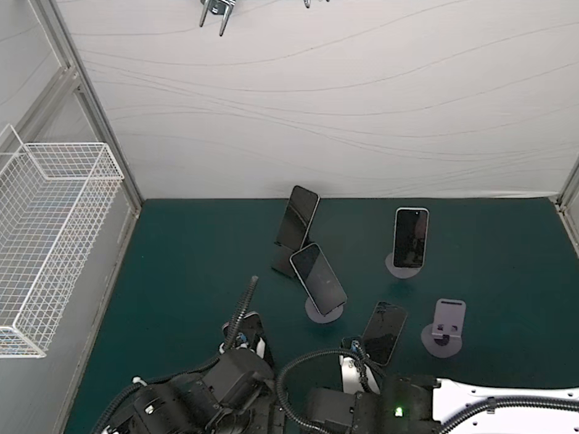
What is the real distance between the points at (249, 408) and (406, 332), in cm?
50.4
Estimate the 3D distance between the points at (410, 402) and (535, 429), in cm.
12.4
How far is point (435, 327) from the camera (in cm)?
92.1
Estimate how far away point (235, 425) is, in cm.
58.0
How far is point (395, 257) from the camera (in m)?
1.040
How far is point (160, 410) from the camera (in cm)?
48.4
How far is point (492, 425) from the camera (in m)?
0.458
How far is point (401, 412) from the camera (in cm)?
48.6
